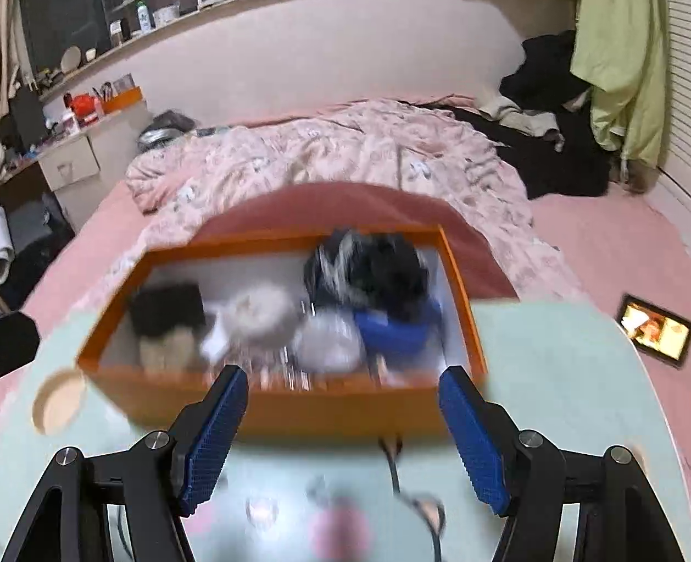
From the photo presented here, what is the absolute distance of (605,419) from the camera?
0.524 ft

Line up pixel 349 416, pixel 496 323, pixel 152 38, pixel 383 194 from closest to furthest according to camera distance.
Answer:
pixel 349 416 < pixel 496 323 < pixel 383 194 < pixel 152 38

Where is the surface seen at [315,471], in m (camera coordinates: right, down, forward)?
(-0.016, 0.109, 0.171)

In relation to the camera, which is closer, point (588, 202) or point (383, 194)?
point (383, 194)

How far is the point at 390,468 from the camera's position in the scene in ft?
0.552

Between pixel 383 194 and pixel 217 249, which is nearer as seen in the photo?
pixel 217 249

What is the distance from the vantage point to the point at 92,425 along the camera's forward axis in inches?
7.71

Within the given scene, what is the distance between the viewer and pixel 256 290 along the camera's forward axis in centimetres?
25.0

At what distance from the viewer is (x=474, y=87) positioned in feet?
3.422

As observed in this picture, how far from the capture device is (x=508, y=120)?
906 millimetres

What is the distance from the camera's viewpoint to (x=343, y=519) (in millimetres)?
147

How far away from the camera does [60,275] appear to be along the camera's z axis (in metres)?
0.685

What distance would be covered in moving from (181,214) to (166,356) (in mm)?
501

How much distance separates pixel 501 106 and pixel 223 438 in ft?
3.884

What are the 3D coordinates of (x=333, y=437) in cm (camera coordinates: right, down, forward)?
(-0.7, 9.0, 18.0)

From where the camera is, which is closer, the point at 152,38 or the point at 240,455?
the point at 240,455

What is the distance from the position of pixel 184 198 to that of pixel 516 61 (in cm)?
120.6

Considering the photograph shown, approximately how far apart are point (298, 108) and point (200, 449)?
1.304 m

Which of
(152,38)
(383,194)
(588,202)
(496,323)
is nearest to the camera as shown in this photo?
(496,323)

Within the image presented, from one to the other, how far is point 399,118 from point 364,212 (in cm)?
78.1

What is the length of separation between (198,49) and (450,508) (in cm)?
143.6

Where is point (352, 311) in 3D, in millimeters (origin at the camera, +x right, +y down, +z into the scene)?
(4, 17, 188)

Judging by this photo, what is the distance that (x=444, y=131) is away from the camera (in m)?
0.864
